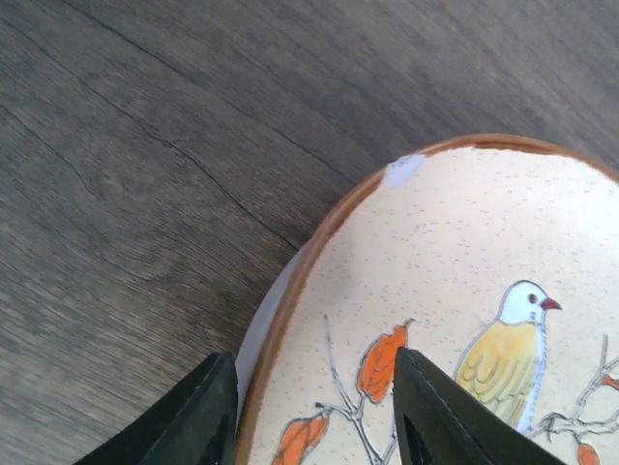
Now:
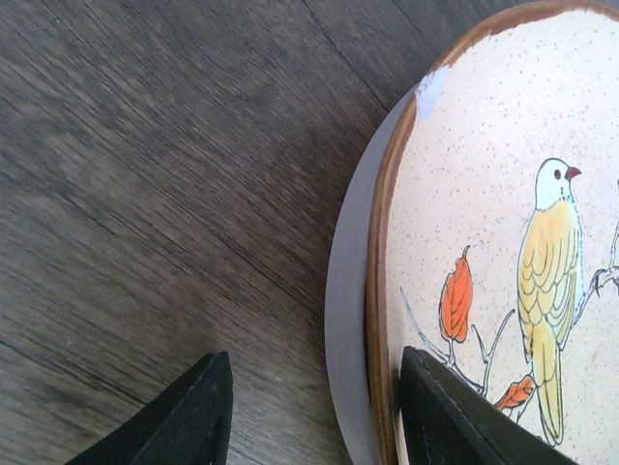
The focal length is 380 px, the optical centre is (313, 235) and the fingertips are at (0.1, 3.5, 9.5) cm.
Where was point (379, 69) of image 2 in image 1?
[295, 219]
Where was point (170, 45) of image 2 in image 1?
[86, 250]
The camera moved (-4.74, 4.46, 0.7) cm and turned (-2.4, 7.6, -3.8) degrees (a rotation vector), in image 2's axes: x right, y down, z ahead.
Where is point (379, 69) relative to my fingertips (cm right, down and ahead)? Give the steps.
In image 1: (295, 219)
Lens distortion: small
With the camera's turn undone = (295, 219) rotated by (2.4, -7.6, 3.8) degrees = (245, 200)
Disparity in x = 245 - 379 = -134 px
Pixels from centre = 245 - 313 = -68 px
Depth = (focal length * move right - pixels from centre * move ahead) / disparity = (380 * (-4.74) - (-68) * 0.7) / (-134) = (-1801.2 - (-47.6)) / (-134) = -1753.6 / (-134) = 13.1 cm
Right of the camera = (x - centre x) * depth / focal length = (379 - 313) * 13.1 / 380 = 2.3 cm
Down from the camera = (y - centre y) * depth / focal length = (69 - 235) * 13.1 / 380 = -5.7 cm
From the fingertips = (right, down, depth) - fingertips = (2.3, -5.7, 13.1) - (0.1, 3.5, 9.5) = (2.2, -9.2, 3.6) cm
Between the fingers? no
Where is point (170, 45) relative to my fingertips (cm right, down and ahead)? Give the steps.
In image 1: (86, 250)
Lens distortion: small
With the camera's turn undone = (86, 250) rotated by (2.4, -7.6, 3.8) degrees = (11, 216)
Disparity in y = 216 - 45 = 171 px
Pixels from centre = 216 - 235 = -19 px
Depth = (focal length * move down - pixels from centre * move ahead) / disparity = (380 * 4.46 - (-19) * 0.7) / 171 = (1694.8 - (-13.3)) / 171 = 1708.1 / 171 = 10.0 cm
Right of the camera = (x - centre x) * depth / focal length = (170 - 313) * 10.0 / 380 = -3.8 cm
Down from the camera = (y - centre y) * depth / focal length = (45 - 235) * 10.0 / 380 = -5.0 cm
From the fingertips = (right, down, depth) - fingertips = (-3.8, -5.0, 10.0) - (0.1, 3.5, 9.5) = (-3.9, -8.5, 0.5) cm
Between the fingers? no
